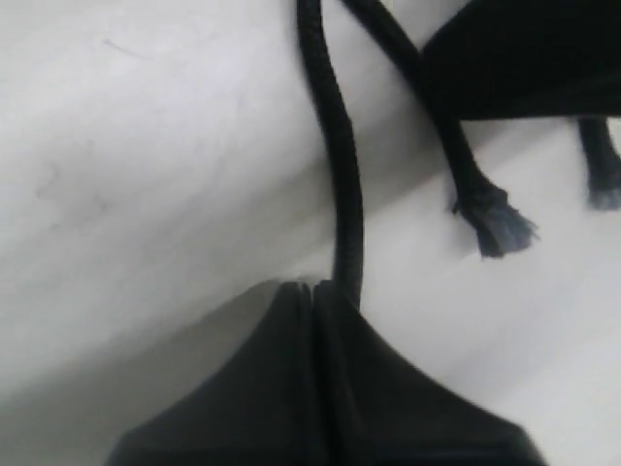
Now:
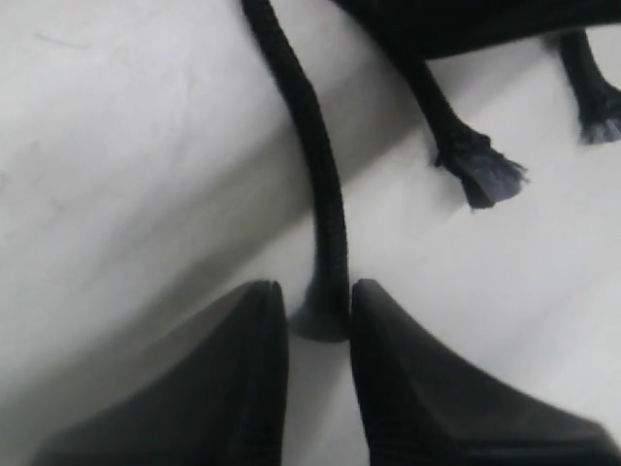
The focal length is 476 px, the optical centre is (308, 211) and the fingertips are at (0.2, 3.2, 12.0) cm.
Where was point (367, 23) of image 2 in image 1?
[409, 73]
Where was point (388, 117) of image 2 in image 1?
[415, 162]
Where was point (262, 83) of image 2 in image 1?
[304, 114]
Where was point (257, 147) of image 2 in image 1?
[291, 173]
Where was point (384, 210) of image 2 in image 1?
[400, 247]
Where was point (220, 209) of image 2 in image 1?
[250, 227]
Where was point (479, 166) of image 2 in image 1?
[494, 218]
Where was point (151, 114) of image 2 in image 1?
[199, 129]
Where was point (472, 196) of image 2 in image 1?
[483, 245]
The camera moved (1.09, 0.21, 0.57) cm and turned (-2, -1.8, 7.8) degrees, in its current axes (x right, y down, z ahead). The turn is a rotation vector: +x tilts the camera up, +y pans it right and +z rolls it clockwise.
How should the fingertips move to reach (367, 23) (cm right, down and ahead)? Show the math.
In image 1: (409, 73)
Lens distortion: small
Corrected for the turn = (409, 73) rotated by (2, 1.8, -7.8) degrees = (405, 40)
Parallax in x = 405 - 367 = 38 px
Pixels from centre = 405 - 308 = 97 px
Depth = (focal length * move right - pixels from centre * move ahead) / parallax = (476 * 1.09 - 97 * 0.57) / 38 = (518.84 - 55.29) / 38 = 463.55 / 38 = 12.2 cm
Right of the camera = (x - centre x) * depth / focal length = (367 - 308) * 12.2 / 476 = 1.5 cm
Down from the camera = (y - centre y) * depth / focal length = (23 - 211) * 12.2 / 476 = -4.8 cm
Offset = (right, down, depth) - fingertips = (1.5, -4.8, 12.2) - (0.2, 3.2, 12.0) = (1.3, -8.0, 0.2) cm
If I closed now, would that point be between the fingertips? no
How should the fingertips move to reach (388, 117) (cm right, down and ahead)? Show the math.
In image 1: (415, 162)
Lens distortion: small
Corrected for the turn = (415, 162) rotated by (2, 1.8, -7.8) degrees = (422, 129)
Parallax in x = 422 - 388 = 34 px
Pixels from centre = 422 - 308 = 114 px
Depth = (focal length * move right - pixels from centre * move ahead) / parallax = (476 * 1.09 - 114 * 0.57) / 34 = (518.84 - 64.98) / 34 = 453.86 / 34 = 13.3 cm
Right of the camera = (x - centre x) * depth / focal length = (388 - 308) * 13.3 / 476 = 2.2 cm
Down from the camera = (y - centre y) * depth / focal length = (117 - 211) * 13.3 / 476 = -2.6 cm
Offset = (right, down, depth) - fingertips = (2.2, -2.6, 13.3) - (0.2, 3.2, 12.0) = (2.0, -5.8, 1.3) cm
If I closed now, would that point be between the fingertips? no
